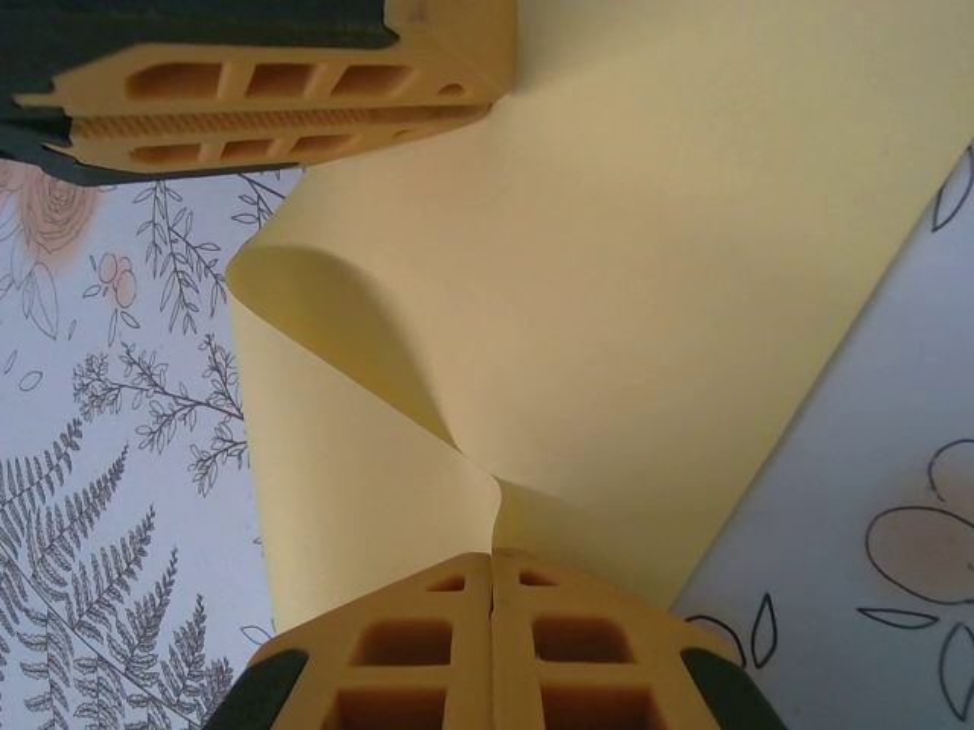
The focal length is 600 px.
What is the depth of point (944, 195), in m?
0.072
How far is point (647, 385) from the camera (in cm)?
8.7
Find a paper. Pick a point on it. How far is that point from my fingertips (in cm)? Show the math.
Where the fingertips would meet: pixel (492, 582), depth ≈ 9.4 cm
Paper: pixel (614, 274), depth ≈ 9.0 cm
Ahead = object depth - fingertip depth = 9.0 - 9.4 = -0.4 cm
Right of the fingertips ≈ 1.8 cm
Down from the fingertips ≈ -4.8 cm
Distance = √(ahead² + right² + down²) = √((-0.4)² + 1.8² + (-4.8)²) = 5.1 cm
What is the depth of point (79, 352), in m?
0.160
